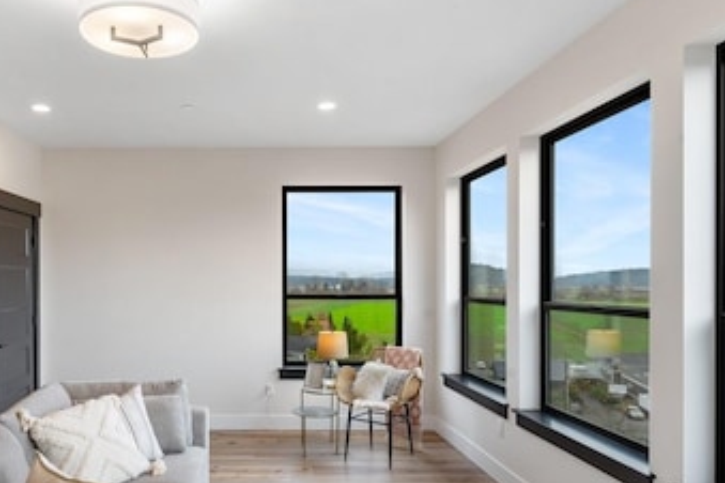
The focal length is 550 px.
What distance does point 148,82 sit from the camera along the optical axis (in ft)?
11.2

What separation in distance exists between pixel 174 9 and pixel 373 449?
3.65m

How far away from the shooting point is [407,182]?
554cm

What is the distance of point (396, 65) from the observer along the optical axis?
345cm

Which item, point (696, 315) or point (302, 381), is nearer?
point (696, 315)

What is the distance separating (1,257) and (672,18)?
4.37 meters

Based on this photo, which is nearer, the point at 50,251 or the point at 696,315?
the point at 696,315

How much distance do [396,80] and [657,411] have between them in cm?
230

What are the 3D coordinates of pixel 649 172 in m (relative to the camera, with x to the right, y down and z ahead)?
(1.29, -0.30, 2.99)

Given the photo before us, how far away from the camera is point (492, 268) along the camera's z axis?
15.6 ft

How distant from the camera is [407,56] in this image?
334 centimetres

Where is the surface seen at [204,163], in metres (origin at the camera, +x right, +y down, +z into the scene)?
(-1.53, -0.74, 5.16)

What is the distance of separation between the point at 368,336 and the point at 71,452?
355 centimetres

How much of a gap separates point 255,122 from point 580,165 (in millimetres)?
2299

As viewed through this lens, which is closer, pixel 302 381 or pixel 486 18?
pixel 486 18

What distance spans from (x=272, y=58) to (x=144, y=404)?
2.05 m

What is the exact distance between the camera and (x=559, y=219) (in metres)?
3.80

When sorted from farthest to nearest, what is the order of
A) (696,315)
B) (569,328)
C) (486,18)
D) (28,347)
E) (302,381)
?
(302,381) → (28,347) → (569,328) → (486,18) → (696,315)

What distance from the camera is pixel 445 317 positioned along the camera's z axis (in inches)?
209

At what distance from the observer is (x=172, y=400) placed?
9.31 feet

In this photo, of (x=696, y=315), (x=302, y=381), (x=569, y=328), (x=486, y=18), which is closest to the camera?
(x=696, y=315)

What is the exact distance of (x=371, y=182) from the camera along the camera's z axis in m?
5.47

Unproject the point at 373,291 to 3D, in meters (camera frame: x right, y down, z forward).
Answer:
(0.05, 0.51, 5.48)
